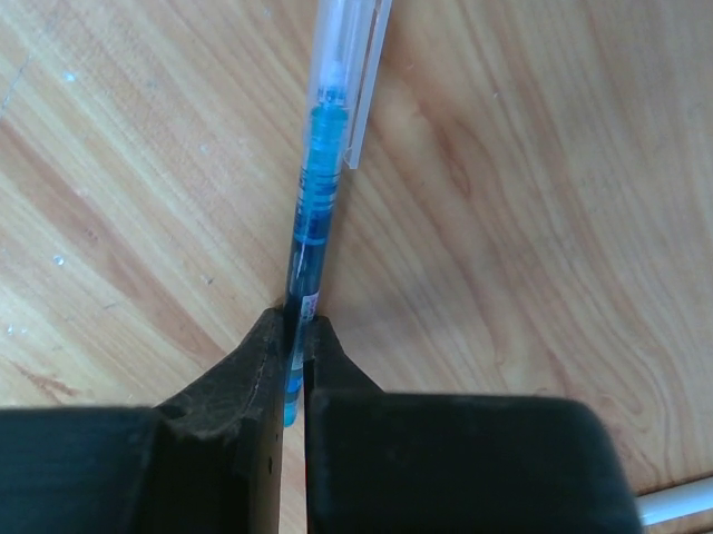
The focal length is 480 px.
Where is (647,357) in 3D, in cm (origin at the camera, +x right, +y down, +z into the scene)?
(9.1, 2.9, 15.8)

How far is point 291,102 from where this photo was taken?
113 millimetres

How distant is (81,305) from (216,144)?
2.94 inches

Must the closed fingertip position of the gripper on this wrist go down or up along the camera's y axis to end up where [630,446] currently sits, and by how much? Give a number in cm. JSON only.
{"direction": "down", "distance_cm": 4.9}

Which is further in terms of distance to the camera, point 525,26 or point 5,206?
point 5,206

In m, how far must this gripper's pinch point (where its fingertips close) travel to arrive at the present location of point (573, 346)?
0.087

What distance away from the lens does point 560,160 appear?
12.1 cm

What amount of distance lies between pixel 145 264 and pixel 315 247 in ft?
0.177

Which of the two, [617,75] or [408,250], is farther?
[408,250]

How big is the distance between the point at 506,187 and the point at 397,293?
4.3 centimetres

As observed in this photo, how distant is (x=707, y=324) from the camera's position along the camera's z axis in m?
0.150

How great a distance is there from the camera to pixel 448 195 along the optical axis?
126mm

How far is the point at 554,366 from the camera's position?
0.524ft

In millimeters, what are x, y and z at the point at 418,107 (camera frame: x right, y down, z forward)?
(14, -38, 114)

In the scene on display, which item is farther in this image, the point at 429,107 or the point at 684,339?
the point at 684,339

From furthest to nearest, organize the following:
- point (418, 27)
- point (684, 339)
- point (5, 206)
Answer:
point (684, 339) → point (5, 206) → point (418, 27)

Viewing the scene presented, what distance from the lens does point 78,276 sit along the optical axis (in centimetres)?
14.0

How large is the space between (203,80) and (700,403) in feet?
0.607

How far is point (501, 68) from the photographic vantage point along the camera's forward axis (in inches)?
4.30

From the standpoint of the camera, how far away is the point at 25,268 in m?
0.139

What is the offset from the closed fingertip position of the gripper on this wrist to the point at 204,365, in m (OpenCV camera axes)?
(-0.034, 0.017, 0.012)

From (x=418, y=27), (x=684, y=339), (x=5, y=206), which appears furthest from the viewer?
(x=684, y=339)

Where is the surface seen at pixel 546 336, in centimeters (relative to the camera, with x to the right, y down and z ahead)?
(5.8, 2.2, 15.3)

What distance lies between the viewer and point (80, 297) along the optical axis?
145 mm

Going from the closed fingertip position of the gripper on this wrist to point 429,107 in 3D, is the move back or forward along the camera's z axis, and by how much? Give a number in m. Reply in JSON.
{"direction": "back", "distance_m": 0.035}

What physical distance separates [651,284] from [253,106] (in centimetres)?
12.0

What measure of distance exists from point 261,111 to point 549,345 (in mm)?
112
